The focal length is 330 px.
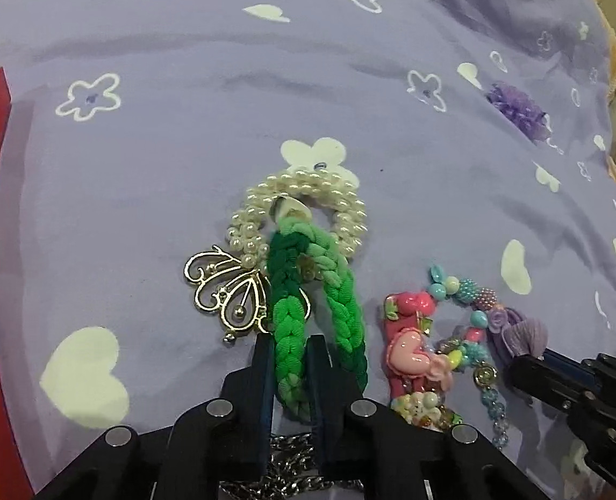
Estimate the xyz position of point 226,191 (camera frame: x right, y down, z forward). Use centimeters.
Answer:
(-3.7, -2.7, 14.8)

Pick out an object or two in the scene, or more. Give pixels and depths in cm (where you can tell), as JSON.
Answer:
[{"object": "pink heart charm", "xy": [409, 356], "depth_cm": 12.7}, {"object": "silver chain", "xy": [294, 466]}, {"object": "pearl bracelet", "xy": [305, 193]}, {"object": "green braided band", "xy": [291, 327]}, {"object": "purple sheet", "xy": [176, 42], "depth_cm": 17.6}]

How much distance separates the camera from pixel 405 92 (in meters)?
0.226

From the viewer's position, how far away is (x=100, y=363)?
9.8 centimetres

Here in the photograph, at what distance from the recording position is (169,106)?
15.9 centimetres

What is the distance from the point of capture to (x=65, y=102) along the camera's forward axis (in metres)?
0.143

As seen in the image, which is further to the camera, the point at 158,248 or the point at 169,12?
the point at 169,12

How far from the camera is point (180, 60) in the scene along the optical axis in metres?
0.173

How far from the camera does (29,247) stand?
106 mm

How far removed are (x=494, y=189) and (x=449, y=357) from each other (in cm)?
14.1

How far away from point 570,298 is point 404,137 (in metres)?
0.187

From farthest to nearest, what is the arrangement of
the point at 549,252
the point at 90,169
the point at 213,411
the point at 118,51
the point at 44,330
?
the point at 549,252 → the point at 118,51 → the point at 90,169 → the point at 44,330 → the point at 213,411

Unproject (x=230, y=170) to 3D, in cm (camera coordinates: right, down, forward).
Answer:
(-3.7, -3.8, 15.3)

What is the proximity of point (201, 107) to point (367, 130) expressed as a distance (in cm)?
9.9

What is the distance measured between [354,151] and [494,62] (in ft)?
1.229

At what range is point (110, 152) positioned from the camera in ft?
0.455

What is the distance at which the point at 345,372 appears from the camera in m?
0.093

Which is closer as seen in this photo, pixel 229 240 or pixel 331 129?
pixel 229 240
